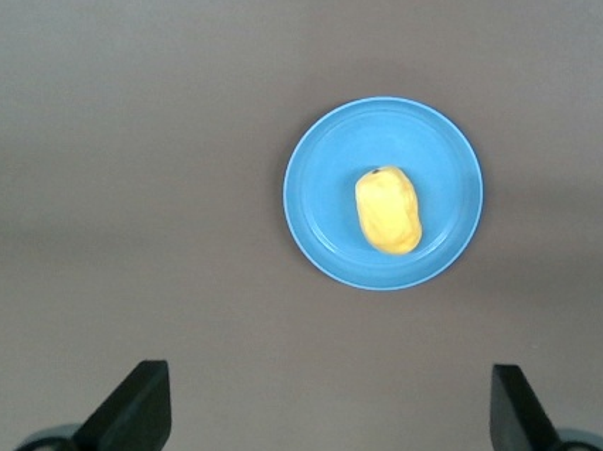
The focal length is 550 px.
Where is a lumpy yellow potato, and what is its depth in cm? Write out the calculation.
Pixel: (385, 192)
Edge pixels: (381, 166), (395, 253)
Span in the image = √((395 − 381)² + (253 − 166)²) = 88 px
Physical span ≈ 8.5 cm
Depth = focal length × physical span / span in the image = 550 × 8.5 / 88 = 53.1 cm
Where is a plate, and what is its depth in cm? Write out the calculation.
Pixel: (365, 133)
Edge pixels: (283, 193), (481, 193)
Span in the image = 481 − 283 = 198 px
Physical span ≈ 19.6 cm
Depth = focal length × physical span / span in the image = 550 × 19.6 / 198 = 54.4 cm
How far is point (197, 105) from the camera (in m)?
0.54
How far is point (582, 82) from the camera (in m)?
0.55
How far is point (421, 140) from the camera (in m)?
0.55
